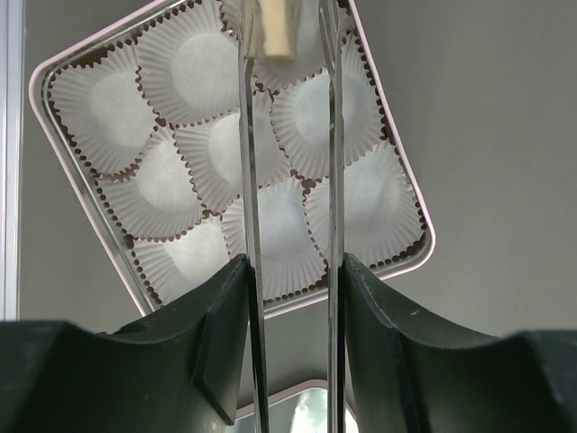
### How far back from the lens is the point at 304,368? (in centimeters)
about 28.2 centimeters

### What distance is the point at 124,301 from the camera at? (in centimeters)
about 28.5 centimeters

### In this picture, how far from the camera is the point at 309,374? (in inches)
about 11.1 inches

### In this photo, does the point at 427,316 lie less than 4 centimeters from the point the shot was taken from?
no

